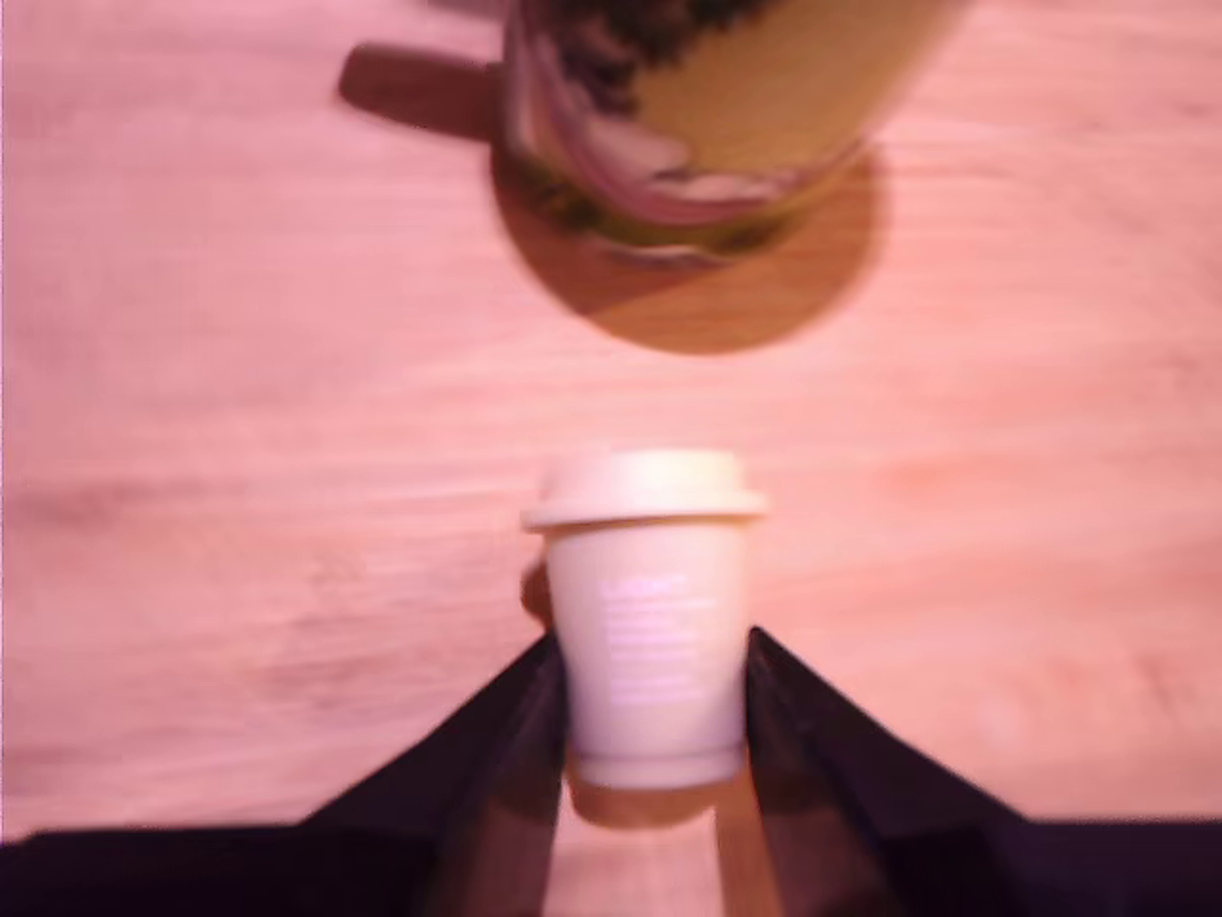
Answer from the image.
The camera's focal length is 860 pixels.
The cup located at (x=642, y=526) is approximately 2.6 centimeters in width.
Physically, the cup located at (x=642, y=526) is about 4.3 centimeters in length.
